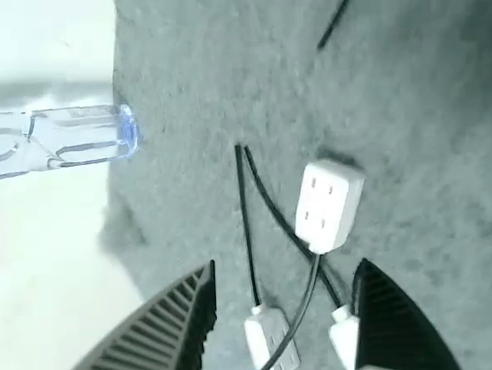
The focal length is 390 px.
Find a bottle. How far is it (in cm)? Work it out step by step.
Location: (38, 141)
Endpoints: (53, 109), (63, 166)
Apparent span = √((63 − 53)² + (166 − 109)²) = 58 px
Physical span ≈ 6.1 cm
Distance = focal length × physical span ÷ apparent span = 390 × 6.1 ÷ 58 = 41.0 cm
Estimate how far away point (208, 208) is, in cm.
36.2
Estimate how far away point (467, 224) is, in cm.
18.0
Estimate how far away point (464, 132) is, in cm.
17.3
